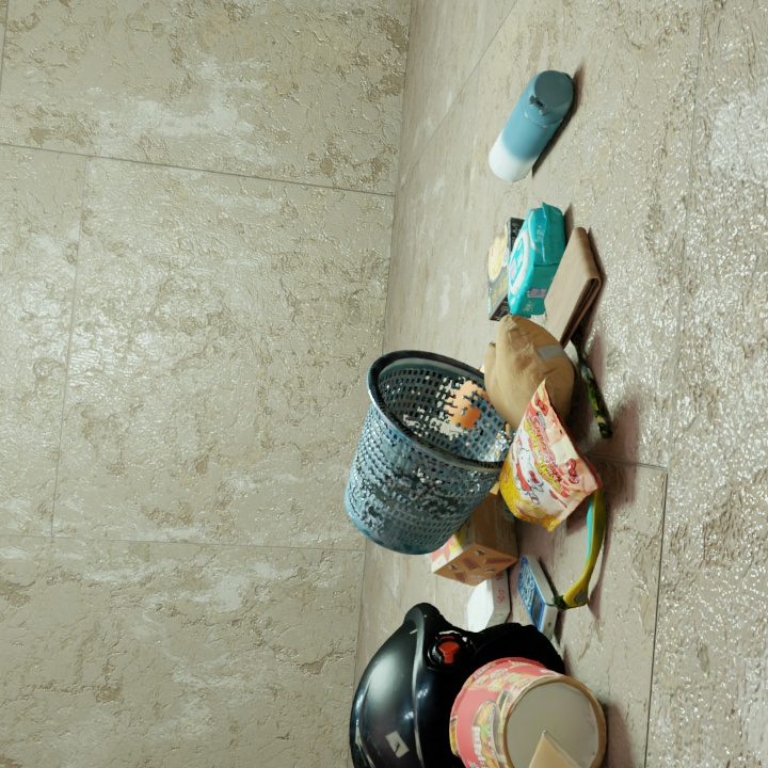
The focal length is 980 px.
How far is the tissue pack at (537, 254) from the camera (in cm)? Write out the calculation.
Edges: (553, 205), (516, 315)
Real size parallel to the image plane: about 14.7 cm
Apparent size = sqrt((553 - 516)^2 + (315 - 205)^2) = 116 px
Depth = focal length * real size / apparent size = 980 * 14.7 / 116 = 124.2 cm
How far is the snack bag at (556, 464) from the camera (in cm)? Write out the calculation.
Edges: (537, 386), (597, 491)
Real size parallel to the image plane: about 12.6 cm
Apparent size = sqrt((597 - 537)^2 + (491 - 386)^2) = 121 px
Depth = focal length * real size / apparent size = 980 * 12.6 / 121 = 102.0 cm
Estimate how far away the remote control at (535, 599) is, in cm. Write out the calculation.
Edges: (520, 560), (555, 640)
Real size parallel to the image plane: about 10.4 cm
Apparent size = sqrt((555 - 520)^2 + (640 - 560)^2) = 87 px
Depth = focal length * real size / apparent size = 980 * 10.4 / 87 = 117.1 cm
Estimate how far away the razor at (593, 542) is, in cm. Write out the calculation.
Edges: (603, 490), (561, 609)
Real size parallel to the image plane: about 12.8 cm
Apparent size = sqrt((603 - 561)^2 + (609 - 490)^2) = 126 px
Depth = focal length * real size / apparent size = 980 * 12.8 / 126 = 99.6 cm
